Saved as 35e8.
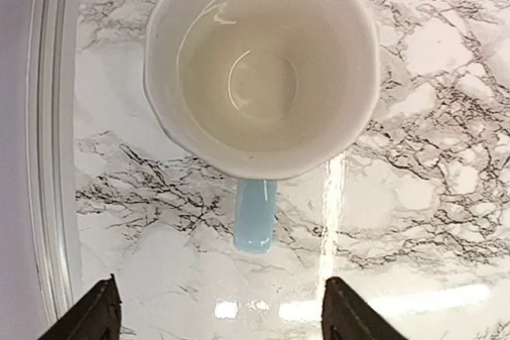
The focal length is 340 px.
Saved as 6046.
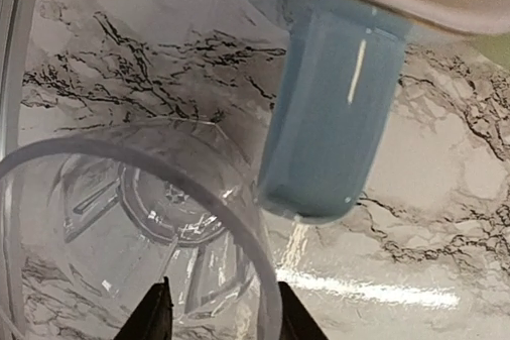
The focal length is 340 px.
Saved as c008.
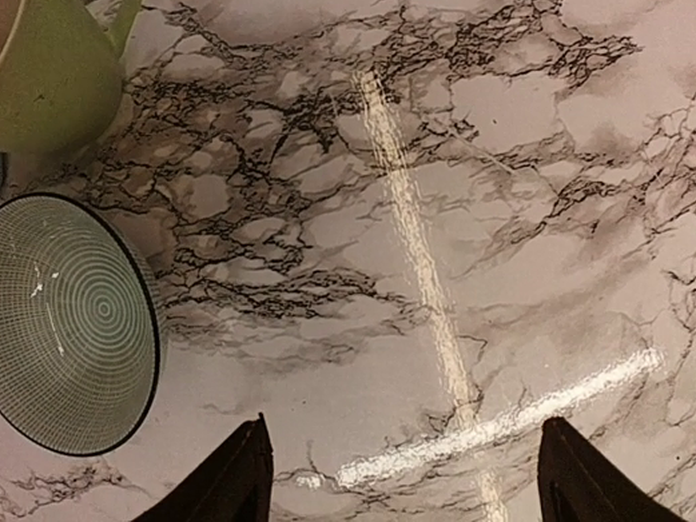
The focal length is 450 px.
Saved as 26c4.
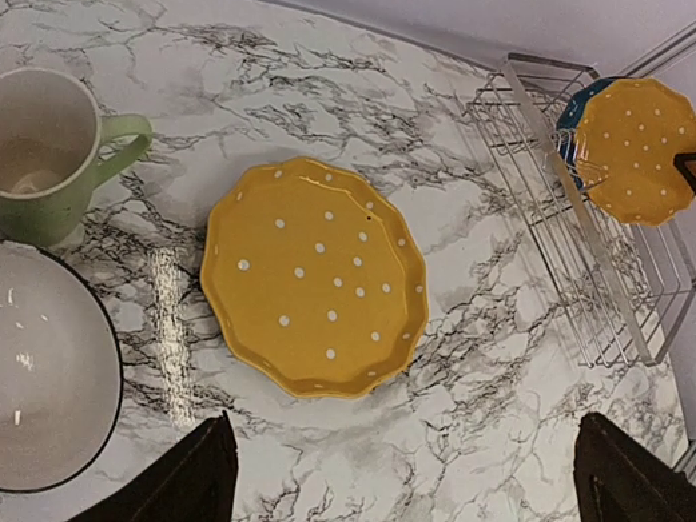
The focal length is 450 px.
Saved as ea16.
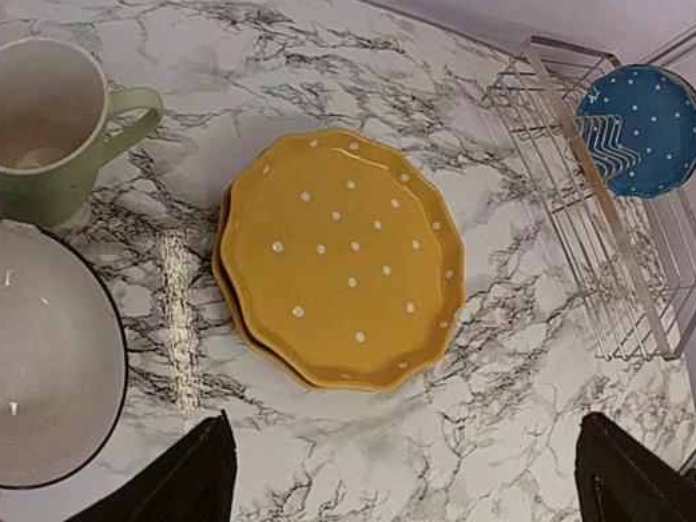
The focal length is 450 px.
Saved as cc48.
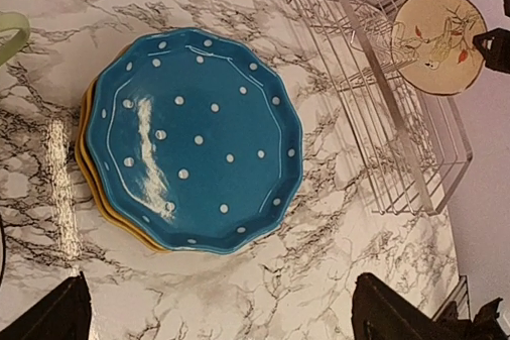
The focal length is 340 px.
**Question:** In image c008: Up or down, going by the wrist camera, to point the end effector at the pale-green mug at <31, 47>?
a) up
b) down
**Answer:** a

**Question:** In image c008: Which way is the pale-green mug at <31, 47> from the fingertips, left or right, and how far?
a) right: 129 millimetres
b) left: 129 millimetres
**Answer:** b

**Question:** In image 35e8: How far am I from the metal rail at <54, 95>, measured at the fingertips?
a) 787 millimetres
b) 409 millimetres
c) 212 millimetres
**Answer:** c

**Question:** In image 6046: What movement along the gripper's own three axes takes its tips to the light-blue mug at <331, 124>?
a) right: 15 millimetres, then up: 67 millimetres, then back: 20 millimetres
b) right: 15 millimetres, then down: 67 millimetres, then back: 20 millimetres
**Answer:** a

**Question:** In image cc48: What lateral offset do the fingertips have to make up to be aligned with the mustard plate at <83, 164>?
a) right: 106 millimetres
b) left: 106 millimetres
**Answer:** b

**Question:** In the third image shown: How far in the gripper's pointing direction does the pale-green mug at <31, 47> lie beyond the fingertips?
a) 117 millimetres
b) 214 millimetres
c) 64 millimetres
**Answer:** c

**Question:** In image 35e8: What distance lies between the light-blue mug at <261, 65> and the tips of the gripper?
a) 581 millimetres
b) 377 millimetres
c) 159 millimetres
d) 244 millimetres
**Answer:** c

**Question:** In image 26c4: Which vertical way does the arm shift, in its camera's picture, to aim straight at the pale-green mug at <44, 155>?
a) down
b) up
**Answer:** b

